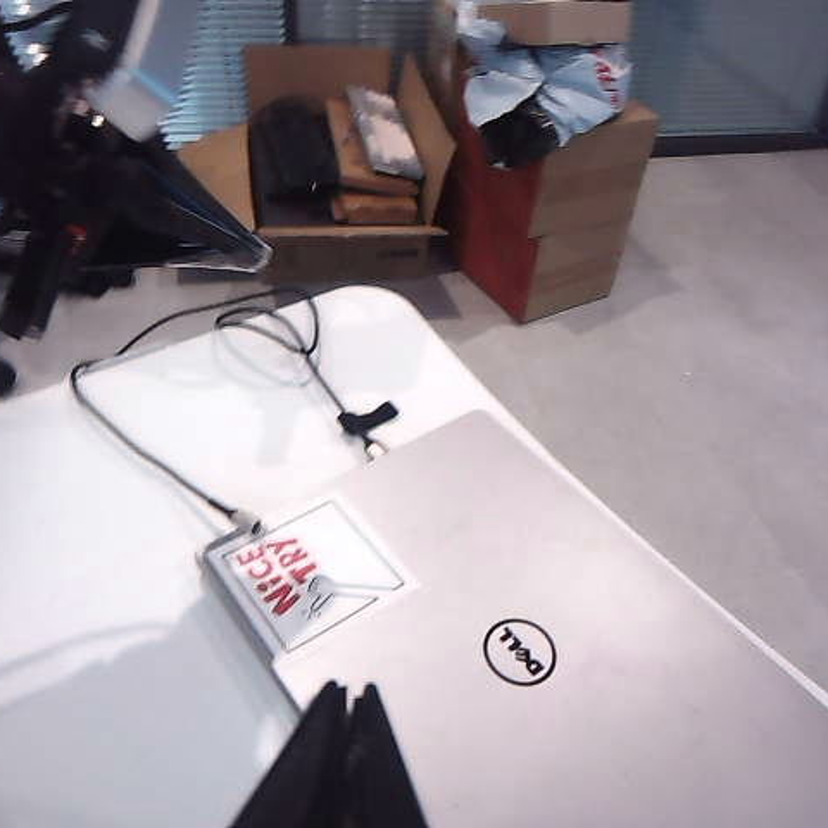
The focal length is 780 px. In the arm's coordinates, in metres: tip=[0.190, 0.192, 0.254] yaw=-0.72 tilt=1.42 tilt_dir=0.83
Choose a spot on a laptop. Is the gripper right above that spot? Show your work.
Laptop: at (609, 690)
Where the gripper would land: below the image
Offset right in the image: about 0.140 m
Offset up in the image: about 0.176 m
Image right, in the arm's axes = (cos(yaw), sin(yaw)) = (cos(-0.72), sin(-0.72)) = (0.752, -0.659)
Image up, in the arm's axes = (-sin(yaw), cos(yaw)) = (0.659, 0.752)
Move = offset right * image right + offset up * image up = 0.140 * (0.752, -0.659) + 0.176 * (0.659, 0.752) = (0.221, 0.040) m
New position = tip + move = (0.190, 0.192) + (0.221, 0.040) = (0.411, 0.232) m
Length of the move = sqrt(0.221^2 + 0.040^2) = 0.225 m
Lined up (within 0.02 m)? 0.225 >= 0.02, so no
